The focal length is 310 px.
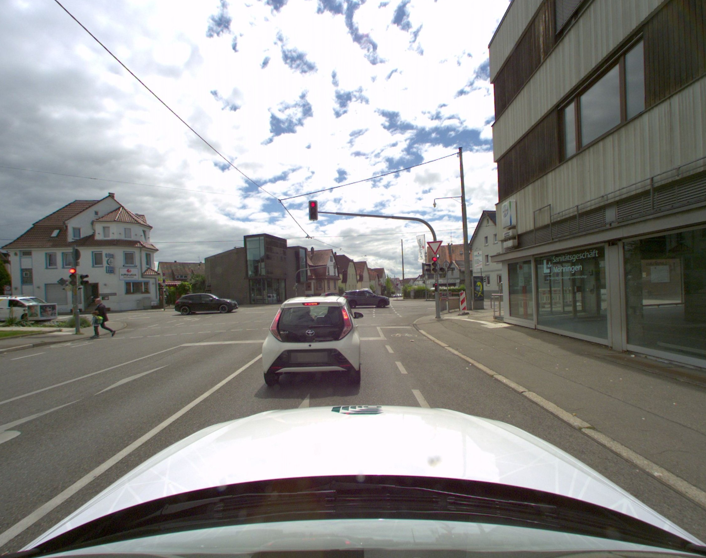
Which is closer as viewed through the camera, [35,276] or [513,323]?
[513,323]

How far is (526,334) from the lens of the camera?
891cm

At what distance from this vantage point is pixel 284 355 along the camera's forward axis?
487 cm

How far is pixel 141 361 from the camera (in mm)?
7443

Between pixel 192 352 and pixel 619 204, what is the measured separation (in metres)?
10.8

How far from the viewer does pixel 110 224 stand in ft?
115

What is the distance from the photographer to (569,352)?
6.56 m

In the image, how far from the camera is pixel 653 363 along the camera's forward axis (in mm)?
5356

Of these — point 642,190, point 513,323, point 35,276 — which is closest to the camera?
point 642,190

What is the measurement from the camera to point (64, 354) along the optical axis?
30.9 feet

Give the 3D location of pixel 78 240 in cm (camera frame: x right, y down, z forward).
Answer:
(-3124, -430, 3487)

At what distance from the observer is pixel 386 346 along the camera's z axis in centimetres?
833

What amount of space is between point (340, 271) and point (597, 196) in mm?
69666

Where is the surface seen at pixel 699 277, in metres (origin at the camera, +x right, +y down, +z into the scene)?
(10.02, -0.03, 8.87)

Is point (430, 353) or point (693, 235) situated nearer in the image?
point (430, 353)

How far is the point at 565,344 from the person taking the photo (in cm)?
732

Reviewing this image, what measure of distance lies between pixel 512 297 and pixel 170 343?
39.9 feet

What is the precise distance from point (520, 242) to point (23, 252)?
1901 inches

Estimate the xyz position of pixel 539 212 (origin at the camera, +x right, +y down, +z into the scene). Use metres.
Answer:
(5.44, -1.90, 9.03)

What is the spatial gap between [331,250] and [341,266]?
38.2 ft

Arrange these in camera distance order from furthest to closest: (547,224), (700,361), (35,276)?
(35,276), (547,224), (700,361)

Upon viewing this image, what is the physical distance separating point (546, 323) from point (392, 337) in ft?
15.3

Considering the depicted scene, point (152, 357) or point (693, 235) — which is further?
point (693, 235)
